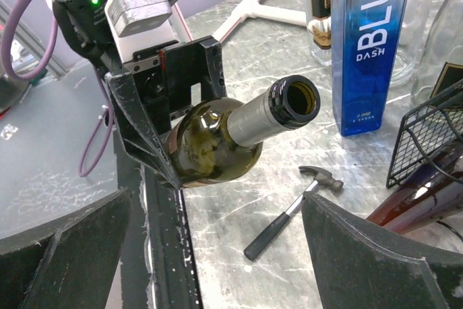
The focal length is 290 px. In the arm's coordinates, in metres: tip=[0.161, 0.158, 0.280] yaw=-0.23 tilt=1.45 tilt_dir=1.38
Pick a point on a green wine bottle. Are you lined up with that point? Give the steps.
Green wine bottle: pixel (213, 142)
Spot straight below the gripper: (286, 289)
Offset right in the picture ≈ -0.017 m
Offset up in the picture ≈ 0.070 m
Picture right, in the arm's axes = (cos(yaw), sin(yaw)) = (cos(-0.23), sin(-0.23)) = (0.974, -0.228)
Picture up, in the arm's axes = (-sin(yaw), cos(yaw)) = (0.228, 0.974)
Move = offset right · picture right + offset up · picture up = -0.017 · (0.974, -0.228) + 0.070 · (0.228, 0.974) = (-0.001, 0.072) m
Goal = tip + move = (0.161, 0.158) + (-0.001, 0.072) = (0.160, 0.230) m
Length of the move = √((-0.001)² + 0.072²) = 0.072 m
Lined up (within 0.02 m)? 0.072 ≥ 0.02, so no
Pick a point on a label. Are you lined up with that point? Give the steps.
Label: pixel (453, 71)
Spot straight below the gripper: (286, 289)
Offset right in the picture ≈ 0.234 m
Offset up in the picture ≈ 0.210 m
Picture right, in the arm's axes = (cos(yaw), sin(yaw)) = (cos(-0.23), sin(-0.23)) = (0.974, -0.228)
Picture up, in the arm's axes = (-sin(yaw), cos(yaw)) = (0.228, 0.974)
Move = offset right · picture right + offset up · picture up = 0.234 · (0.974, -0.228) + 0.210 · (0.228, 0.974) = (0.276, 0.151) m
Goal = tip + move = (0.161, 0.158) + (0.276, 0.151) = (0.437, 0.309) m
Length of the move = √(0.276² + 0.151²) = 0.315 m
Lined up (within 0.02 m)? 0.315 ≥ 0.02, so no
